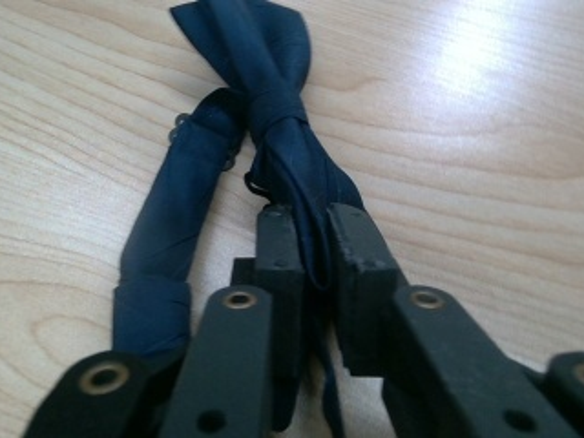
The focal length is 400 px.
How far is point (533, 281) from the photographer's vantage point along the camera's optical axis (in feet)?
0.387

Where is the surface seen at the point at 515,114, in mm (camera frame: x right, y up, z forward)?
(83, 39, 150)

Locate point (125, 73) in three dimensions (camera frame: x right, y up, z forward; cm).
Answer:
(-6.4, 5.6, 14.9)

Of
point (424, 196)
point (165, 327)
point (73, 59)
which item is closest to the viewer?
point (165, 327)

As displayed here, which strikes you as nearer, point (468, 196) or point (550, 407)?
point (550, 407)

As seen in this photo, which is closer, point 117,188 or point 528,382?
point 528,382

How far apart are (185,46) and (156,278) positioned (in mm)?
107

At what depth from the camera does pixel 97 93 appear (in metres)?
0.144

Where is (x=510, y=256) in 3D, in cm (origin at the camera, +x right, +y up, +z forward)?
(6.6, -1.1, 12.1)

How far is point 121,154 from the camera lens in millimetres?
132

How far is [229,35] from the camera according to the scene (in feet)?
0.369

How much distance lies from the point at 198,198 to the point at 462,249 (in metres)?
0.080

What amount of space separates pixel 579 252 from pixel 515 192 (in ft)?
0.084

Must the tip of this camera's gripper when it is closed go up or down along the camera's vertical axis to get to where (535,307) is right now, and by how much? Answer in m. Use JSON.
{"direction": "down", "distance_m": 0.019}

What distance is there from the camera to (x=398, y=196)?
12.9 centimetres

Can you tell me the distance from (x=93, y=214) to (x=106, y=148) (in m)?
0.025

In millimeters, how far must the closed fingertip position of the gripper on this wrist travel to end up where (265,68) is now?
51

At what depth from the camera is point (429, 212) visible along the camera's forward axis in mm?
127

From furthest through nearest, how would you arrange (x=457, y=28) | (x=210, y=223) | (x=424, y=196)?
(x=457, y=28)
(x=424, y=196)
(x=210, y=223)

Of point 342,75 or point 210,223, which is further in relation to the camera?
point 342,75

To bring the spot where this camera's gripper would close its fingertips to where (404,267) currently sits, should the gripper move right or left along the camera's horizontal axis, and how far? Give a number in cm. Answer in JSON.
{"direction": "right", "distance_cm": 2.8}

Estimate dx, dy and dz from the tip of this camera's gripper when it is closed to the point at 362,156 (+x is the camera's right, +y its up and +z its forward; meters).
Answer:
(0.019, 0.028, 0.024)

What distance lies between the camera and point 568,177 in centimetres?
13.7

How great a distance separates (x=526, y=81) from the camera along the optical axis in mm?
159

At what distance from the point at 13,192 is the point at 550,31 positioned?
221 millimetres

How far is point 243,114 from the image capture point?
12.2 cm
